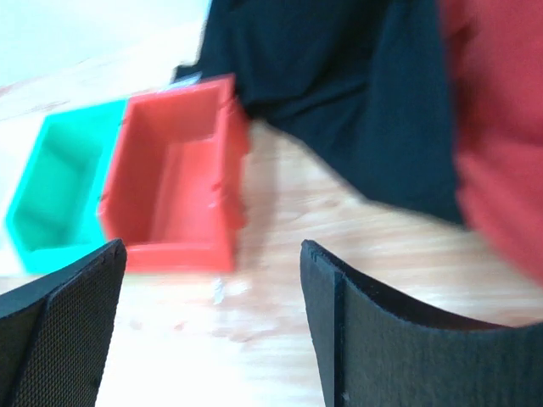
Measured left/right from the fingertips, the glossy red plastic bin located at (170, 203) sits 6.0 cm left.
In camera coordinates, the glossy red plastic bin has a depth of 40.7 cm.
